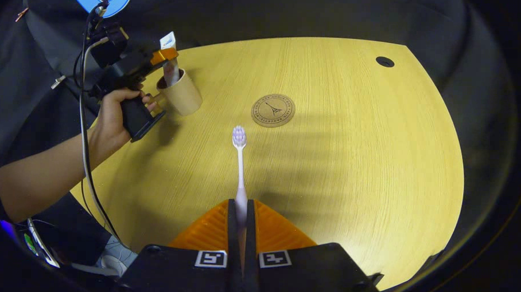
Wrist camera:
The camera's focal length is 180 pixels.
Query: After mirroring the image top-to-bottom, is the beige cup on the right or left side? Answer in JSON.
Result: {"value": "left"}
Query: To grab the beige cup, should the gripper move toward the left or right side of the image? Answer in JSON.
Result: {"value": "left"}
